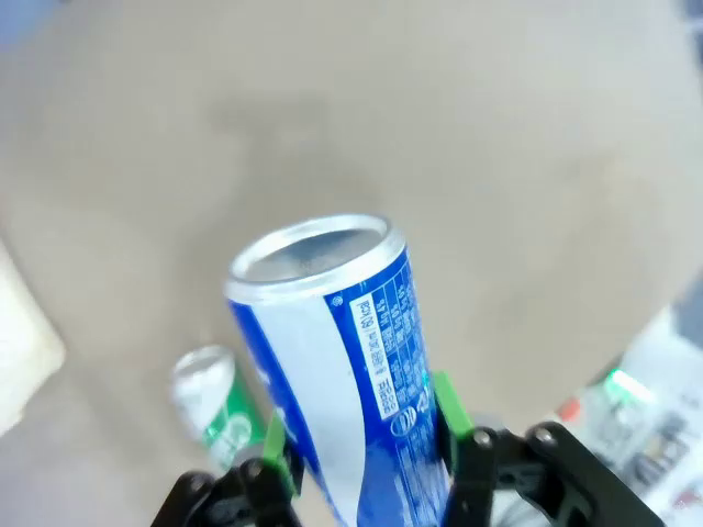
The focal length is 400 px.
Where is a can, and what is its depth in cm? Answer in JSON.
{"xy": [321, 291], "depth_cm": 8.8}
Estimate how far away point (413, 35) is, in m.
0.258
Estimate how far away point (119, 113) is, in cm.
22.0
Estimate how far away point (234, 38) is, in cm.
22.8
